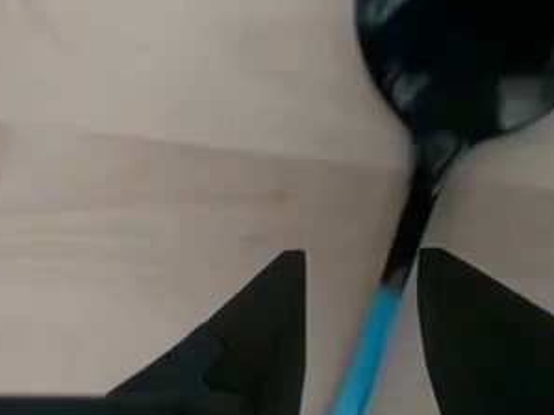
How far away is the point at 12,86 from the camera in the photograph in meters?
0.125

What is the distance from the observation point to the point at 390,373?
0.421 ft

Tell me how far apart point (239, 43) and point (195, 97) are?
14mm

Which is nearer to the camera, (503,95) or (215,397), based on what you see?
(215,397)

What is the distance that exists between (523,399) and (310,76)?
6.7 centimetres

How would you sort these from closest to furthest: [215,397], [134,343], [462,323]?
[215,397] → [462,323] → [134,343]

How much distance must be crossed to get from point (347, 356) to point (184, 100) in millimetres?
63

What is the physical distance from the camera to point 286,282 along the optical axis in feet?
0.295

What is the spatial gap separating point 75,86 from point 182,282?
4.7 cm

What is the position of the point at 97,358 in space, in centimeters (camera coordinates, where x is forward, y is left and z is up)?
(14.6, 4.2, -3.5)

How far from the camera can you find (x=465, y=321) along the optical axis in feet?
0.266

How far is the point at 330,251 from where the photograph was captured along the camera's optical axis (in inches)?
4.79

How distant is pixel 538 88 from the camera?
3.70 inches

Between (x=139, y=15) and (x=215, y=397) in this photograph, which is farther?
(x=139, y=15)

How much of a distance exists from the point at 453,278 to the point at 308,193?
3.7 centimetres

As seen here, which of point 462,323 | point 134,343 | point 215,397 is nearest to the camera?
point 215,397

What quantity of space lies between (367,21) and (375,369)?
0.232 feet

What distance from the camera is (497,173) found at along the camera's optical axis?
0.354 feet

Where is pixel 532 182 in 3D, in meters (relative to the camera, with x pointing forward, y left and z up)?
(0.107, -0.047, 0.005)

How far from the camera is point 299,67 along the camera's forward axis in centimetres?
11.0

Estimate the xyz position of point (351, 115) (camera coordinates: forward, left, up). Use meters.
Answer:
(0.110, -0.014, 0.017)

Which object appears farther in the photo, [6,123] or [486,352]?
[6,123]

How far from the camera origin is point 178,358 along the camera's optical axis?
67 mm
